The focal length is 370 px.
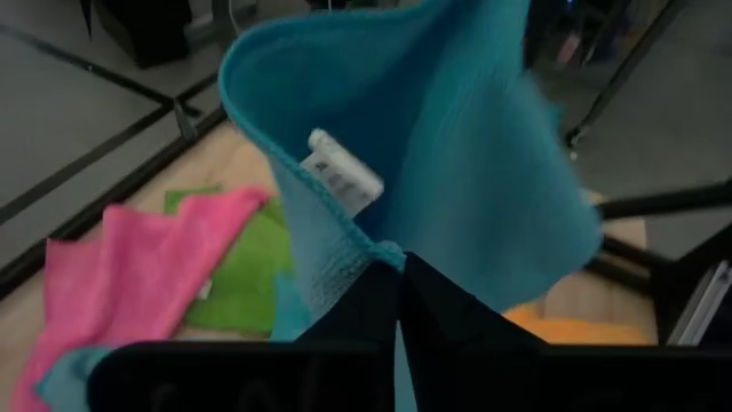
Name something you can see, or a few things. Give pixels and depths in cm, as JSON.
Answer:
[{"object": "white tag", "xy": [344, 172], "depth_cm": 12.8}]

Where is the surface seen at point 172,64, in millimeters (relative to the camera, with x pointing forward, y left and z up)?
(2144, 1147, 846)

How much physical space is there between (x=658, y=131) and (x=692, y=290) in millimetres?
2384

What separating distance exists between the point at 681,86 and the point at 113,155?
370.3 cm

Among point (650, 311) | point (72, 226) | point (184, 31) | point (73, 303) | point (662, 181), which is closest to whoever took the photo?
point (73, 303)

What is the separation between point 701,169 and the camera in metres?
2.106

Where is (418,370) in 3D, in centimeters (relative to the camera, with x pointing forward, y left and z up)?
(8.3, -1.1, -3.6)

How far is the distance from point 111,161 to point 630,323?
190.7 centimetres

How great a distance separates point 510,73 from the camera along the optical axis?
0.123 metres

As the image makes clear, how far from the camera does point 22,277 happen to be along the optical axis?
1.329ft

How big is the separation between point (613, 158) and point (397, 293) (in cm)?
242.3

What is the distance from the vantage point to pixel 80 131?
5.597 ft

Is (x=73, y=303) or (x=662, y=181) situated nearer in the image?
(x=73, y=303)

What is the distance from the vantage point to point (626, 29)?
2.524 m

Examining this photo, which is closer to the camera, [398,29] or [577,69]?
[398,29]

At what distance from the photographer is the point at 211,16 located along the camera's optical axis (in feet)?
8.100

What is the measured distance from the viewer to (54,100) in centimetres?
180.4

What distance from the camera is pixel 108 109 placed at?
1827 mm
